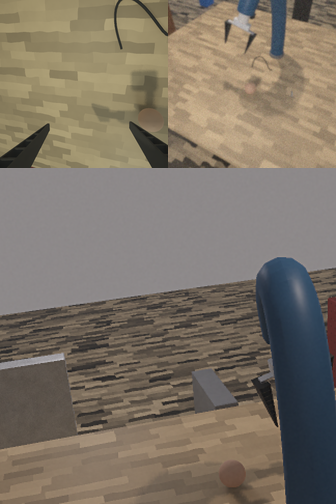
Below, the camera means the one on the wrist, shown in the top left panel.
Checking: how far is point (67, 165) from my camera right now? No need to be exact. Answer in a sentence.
From where the picture was taken, point (67, 165) is about 0.44 meters away.

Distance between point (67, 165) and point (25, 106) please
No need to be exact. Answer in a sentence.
A straight line from point (67, 165) to point (25, 106) would be 0.29 meters long.

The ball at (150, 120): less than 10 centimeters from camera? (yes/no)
No.

